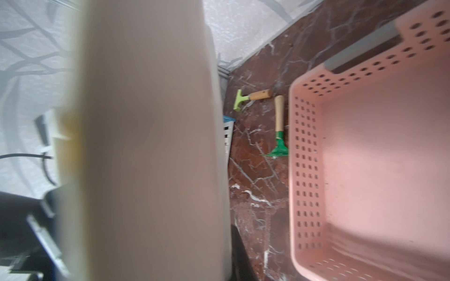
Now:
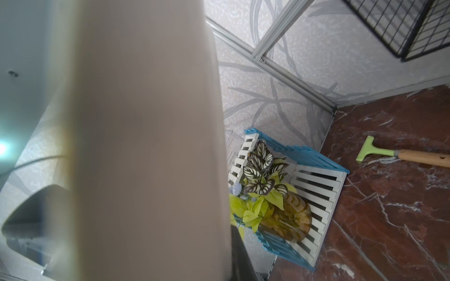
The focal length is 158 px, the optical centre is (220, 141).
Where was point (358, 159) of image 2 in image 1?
[234, 108]
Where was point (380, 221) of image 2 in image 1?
[248, 145]
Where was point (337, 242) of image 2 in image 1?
[232, 172]
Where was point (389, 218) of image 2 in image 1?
[251, 141]
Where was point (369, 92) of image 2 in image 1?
[241, 56]
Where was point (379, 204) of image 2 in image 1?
[247, 134]
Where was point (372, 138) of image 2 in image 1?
[240, 90]
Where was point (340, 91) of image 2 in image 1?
[225, 59]
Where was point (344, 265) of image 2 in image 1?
[235, 183]
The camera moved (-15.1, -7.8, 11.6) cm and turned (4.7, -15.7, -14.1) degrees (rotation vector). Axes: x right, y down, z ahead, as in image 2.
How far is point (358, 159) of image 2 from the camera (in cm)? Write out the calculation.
In image 1: (234, 108)
Lens distortion: small
Corrected for the turn = (234, 108) rotated by (-4.7, 15.7, 14.1) degrees = (286, 130)
Disparity in x = 286 - 358 = -72 px
Pixels from centre = 286 - 220 = 66 px
Depth = (focal length * move right - pixels from centre * move ahead) / disparity = (158 * (-15.1) - 66 * 11.6) / (-72) = (-2385.8 - 765.6) / (-72) = -3151.4 / (-72) = 43.8 cm
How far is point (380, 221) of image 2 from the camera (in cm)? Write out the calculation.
In image 1: (248, 145)
Lens distortion: small, but non-square pixels can throw off triangulation
Depth ~ 36.3 cm
